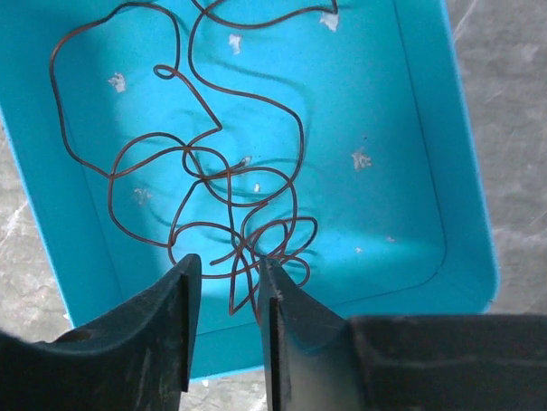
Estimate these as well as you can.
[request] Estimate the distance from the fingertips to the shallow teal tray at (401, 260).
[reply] Around 11.1 cm to the shallow teal tray at (401, 260).
